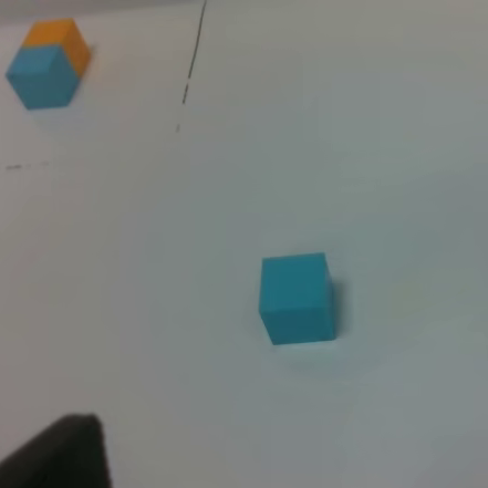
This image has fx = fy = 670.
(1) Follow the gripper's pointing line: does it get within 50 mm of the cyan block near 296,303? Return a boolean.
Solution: false
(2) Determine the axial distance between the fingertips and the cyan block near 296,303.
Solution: 25.2 cm forward.
